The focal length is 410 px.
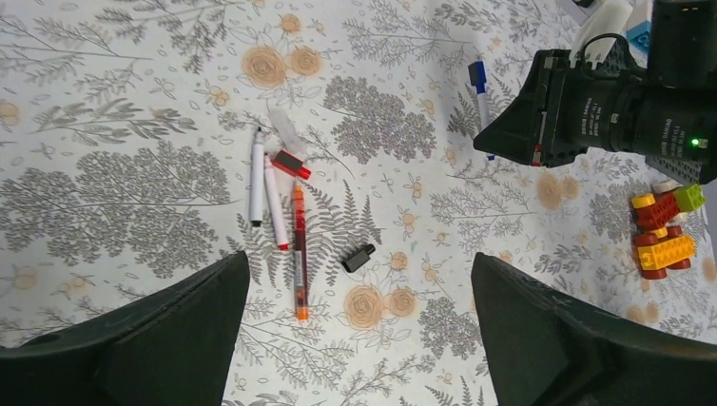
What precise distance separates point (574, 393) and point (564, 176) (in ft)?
1.67

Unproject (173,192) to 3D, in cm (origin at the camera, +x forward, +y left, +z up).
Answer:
(32.5, 14.6, 0.8)

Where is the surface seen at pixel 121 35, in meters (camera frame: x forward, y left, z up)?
(0.330, 0.189, 0.133)

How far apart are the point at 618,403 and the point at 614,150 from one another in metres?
0.32

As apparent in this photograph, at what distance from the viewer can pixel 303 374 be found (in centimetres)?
34.1

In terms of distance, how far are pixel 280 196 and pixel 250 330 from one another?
0.12 meters

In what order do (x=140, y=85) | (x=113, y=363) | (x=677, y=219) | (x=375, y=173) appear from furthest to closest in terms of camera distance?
(x=677, y=219)
(x=375, y=173)
(x=140, y=85)
(x=113, y=363)

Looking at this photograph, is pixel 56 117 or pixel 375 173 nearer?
pixel 56 117

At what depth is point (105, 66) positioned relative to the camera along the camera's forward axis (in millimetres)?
321

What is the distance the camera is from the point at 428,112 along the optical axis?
44.8cm

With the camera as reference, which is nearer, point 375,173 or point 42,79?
point 42,79

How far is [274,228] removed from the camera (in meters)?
0.35

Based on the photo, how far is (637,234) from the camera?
56.7 cm

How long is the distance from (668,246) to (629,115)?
1.156 ft

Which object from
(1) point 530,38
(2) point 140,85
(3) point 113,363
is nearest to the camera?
(3) point 113,363

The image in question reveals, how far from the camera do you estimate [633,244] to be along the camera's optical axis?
0.56 m

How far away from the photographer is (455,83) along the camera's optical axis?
47.2cm

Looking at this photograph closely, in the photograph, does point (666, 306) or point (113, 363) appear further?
point (666, 306)

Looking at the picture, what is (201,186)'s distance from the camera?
335 mm

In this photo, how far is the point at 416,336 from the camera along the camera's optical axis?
15.47 inches

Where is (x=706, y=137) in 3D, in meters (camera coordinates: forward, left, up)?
(0.268, -0.234, 0.044)

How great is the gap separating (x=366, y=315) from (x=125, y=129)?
0.830 ft

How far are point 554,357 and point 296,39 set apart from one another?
37.9cm
